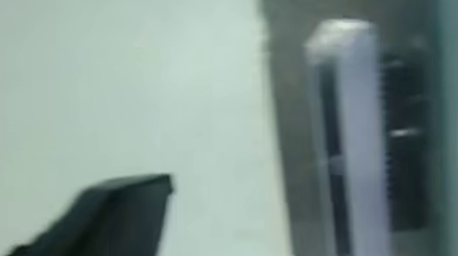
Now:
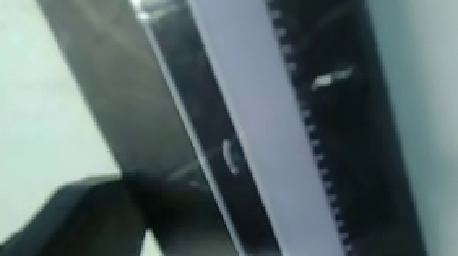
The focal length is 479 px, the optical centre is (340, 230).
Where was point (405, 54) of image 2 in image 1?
[456, 131]
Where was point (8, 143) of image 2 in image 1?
[210, 138]
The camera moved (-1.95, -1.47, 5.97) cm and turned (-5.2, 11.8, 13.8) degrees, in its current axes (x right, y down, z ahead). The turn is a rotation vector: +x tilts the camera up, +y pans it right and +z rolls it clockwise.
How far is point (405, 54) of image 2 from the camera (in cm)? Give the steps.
In image 1: (456, 131)
Lens distortion: small
Without the rotation = (456, 131) rotated by (5.2, -11.8, -13.8) degrees = (326, 74)
Shift in x = 326 - 405 = -79 px
Pixels from centre = 326 - 340 = -14 px
Depth = (focal length * move right - pixels from centre * move ahead) / shift = (479 * (-1.95) - (-14) * 5.97) / (-79) = (-934.05 - (-83.58)) / (-79) = -850.47 / (-79) = 10.8 cm
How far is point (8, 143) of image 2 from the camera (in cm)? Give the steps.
In image 1: (210, 138)
Lens distortion: small
Without the rotation = (210, 138) rotated by (5.2, -11.8, -13.8) degrees = (66, 132)
Shift in x = 66 - 8 = 58 px
Pixels from centre = 66 - 340 = -274 px
Depth = (focal length * move right - pixels from centre * move ahead) / shift = (479 * (-1.95) - (-274) * 5.97) / 58 = (-934.05 - (-1635.78)) / 58 = 701.73 / 58 = 12.1 cm
